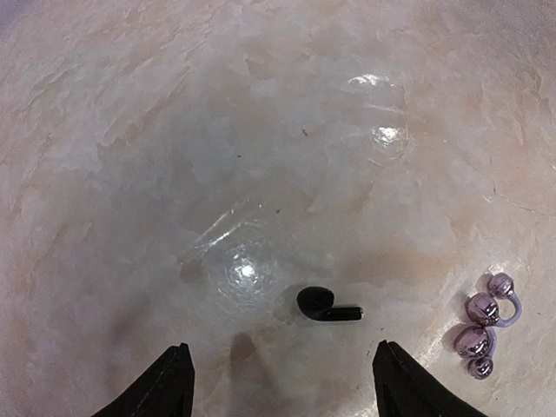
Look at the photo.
Out of the point at 215,327 and the point at 448,72, which one is the farther away? Reply in plain English.
=> The point at 448,72.
camera to the point at 37,269 distance pls
I need it in inches. Reply in plain English.
=> The depth is 6.2 in.
How far does the camera sit from the point at 251,306 (inches)? Reply in plain English.
=> Approximately 5.6 in.
What's the depth of the point at 487,226 in this frame (inches)? Reply in plain English.
=> Roughly 5.5 in from the viewpoint.
